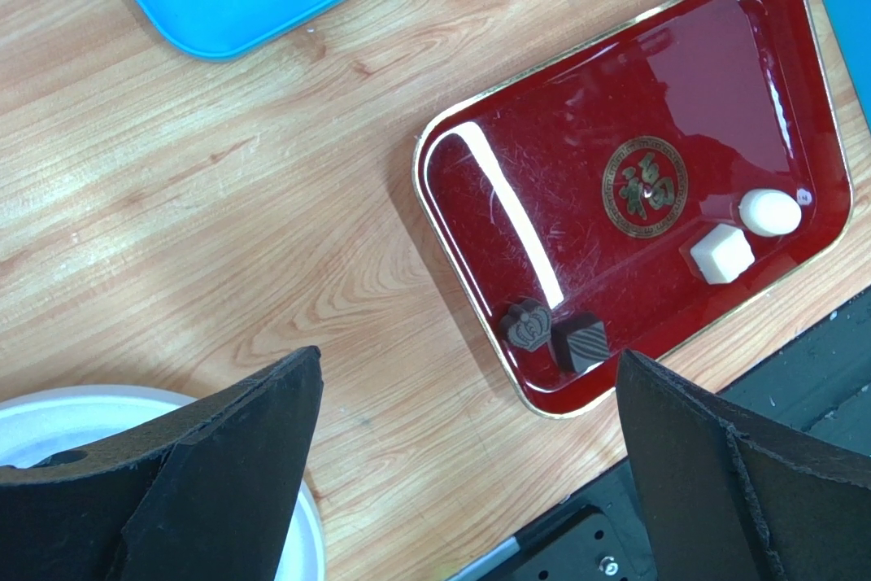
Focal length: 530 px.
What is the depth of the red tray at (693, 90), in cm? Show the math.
Actual size: about 16.8 cm
Edge pixels: (583, 44), (720, 317)
Size in pixels = sqrt((720 - 583)^2 + (317 - 44)^2) = 305 px
Depth = focal length * actual size / size in pixels = 530 * 16.8 / 305 = 29.2 cm
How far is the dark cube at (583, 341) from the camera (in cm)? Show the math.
Actual size: about 2.9 cm
Edge pixels: (555, 355), (605, 332)
Size in pixels = sqrt((605 - 555)^2 + (355 - 332)^2) = 55 px
Depth = focal length * actual size / size in pixels = 530 * 2.9 / 55 = 27.9 cm
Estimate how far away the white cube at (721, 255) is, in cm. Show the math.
Actual size: about 3.0 cm
Edge pixels: (702, 273), (744, 236)
Size in pixels = sqrt((744 - 702)^2 + (273 - 236)^2) = 56 px
Depth = focal length * actual size / size in pixels = 530 * 3.0 / 56 = 28.4 cm
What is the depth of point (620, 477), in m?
0.320
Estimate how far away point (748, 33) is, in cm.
29.4
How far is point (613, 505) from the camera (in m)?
0.320
